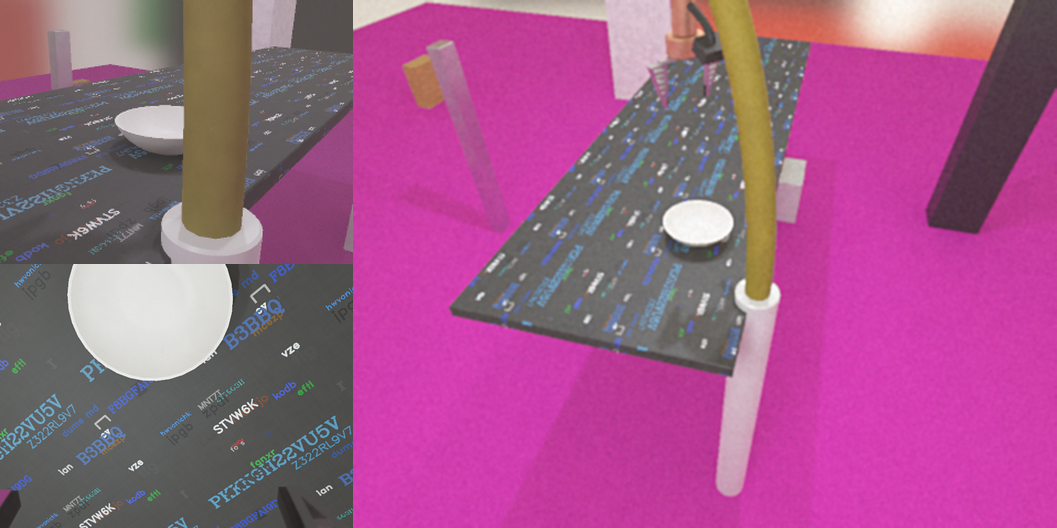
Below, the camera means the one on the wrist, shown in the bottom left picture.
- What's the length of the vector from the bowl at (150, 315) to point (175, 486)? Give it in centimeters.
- 22.3 cm
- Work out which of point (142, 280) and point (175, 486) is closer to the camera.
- point (142, 280)
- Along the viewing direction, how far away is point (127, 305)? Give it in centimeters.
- 42.9 cm
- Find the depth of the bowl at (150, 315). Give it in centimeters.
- 43.2 cm
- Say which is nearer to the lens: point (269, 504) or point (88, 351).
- point (88, 351)
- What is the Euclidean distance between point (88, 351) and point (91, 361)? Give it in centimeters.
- 1.2 cm
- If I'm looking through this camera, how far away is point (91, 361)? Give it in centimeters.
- 45.7 cm
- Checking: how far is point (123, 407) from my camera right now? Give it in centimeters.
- 47.9 cm
